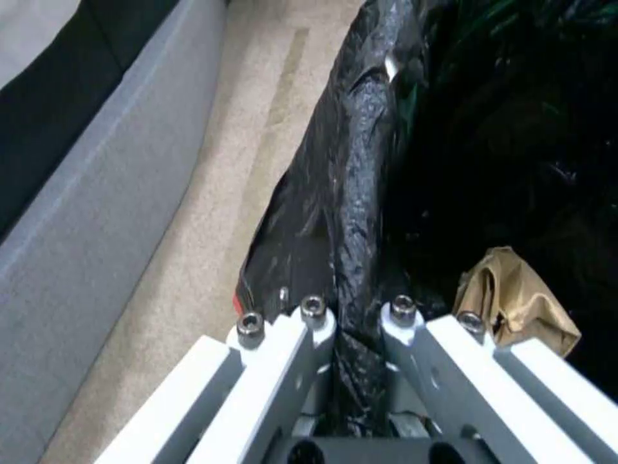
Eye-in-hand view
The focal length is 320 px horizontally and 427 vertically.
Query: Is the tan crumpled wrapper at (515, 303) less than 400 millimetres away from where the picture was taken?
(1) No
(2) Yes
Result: 2
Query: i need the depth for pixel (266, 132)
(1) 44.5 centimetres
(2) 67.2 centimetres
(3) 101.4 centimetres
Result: 2
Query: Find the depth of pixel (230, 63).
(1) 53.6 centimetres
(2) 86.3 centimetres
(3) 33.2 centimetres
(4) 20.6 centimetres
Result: 2
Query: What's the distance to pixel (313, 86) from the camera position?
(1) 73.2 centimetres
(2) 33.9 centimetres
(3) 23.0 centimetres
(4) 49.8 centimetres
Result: 1
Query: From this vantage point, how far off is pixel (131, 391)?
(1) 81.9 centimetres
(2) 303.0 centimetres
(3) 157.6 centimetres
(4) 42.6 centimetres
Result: 4
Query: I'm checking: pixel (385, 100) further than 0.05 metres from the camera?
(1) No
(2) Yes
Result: 2
